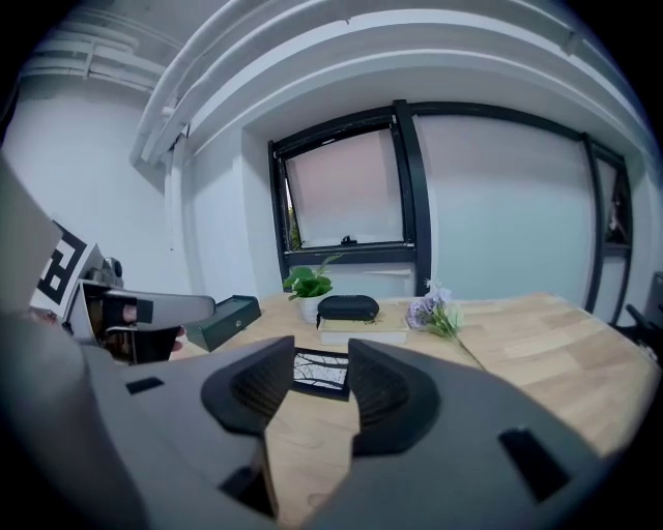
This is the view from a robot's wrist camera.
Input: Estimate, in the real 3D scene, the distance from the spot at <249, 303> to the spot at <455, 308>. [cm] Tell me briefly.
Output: I get 63.9 cm.
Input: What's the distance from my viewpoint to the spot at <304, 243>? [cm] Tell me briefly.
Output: Maybe 123.8 cm.
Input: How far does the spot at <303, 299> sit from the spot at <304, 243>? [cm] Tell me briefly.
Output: 83.3 cm or so.
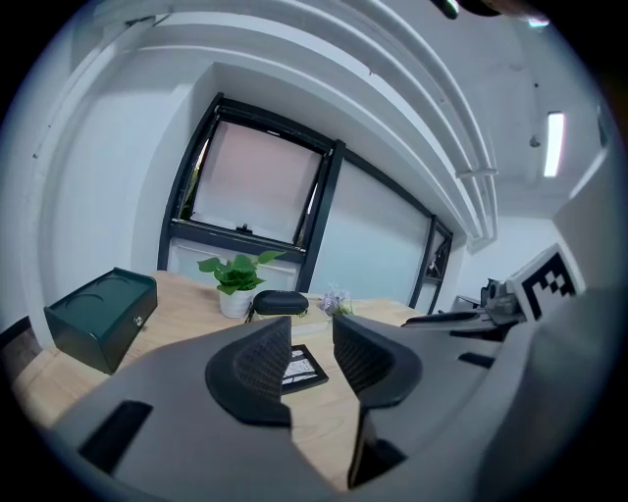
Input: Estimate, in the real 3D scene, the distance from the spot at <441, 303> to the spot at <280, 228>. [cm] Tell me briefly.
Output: I get 291.4 cm.
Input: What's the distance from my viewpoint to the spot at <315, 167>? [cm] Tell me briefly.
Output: Maybe 103.6 cm.
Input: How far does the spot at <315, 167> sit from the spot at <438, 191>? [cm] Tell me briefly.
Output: 127.1 cm or so.
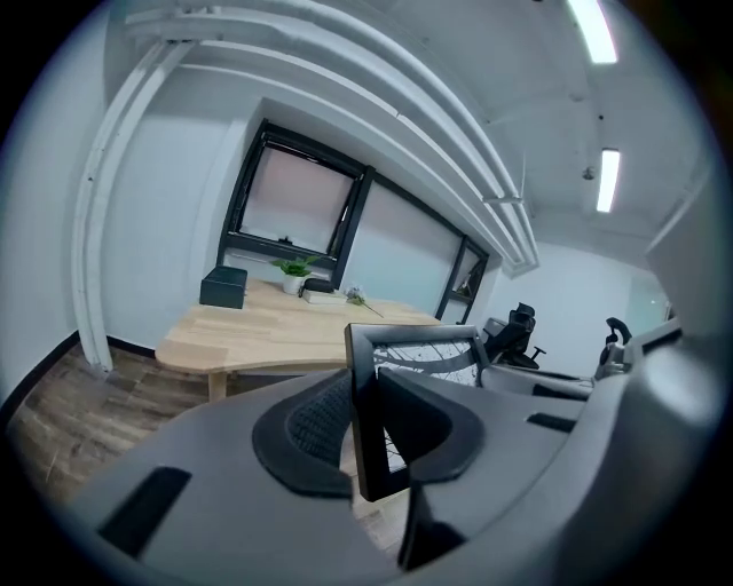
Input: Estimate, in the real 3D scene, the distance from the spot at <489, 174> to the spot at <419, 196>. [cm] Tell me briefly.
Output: I get 68.7 cm.
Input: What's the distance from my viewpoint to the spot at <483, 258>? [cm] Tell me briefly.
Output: Maybe 267.0 cm.
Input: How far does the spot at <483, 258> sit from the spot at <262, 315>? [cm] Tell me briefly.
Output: 330.2 cm or so.
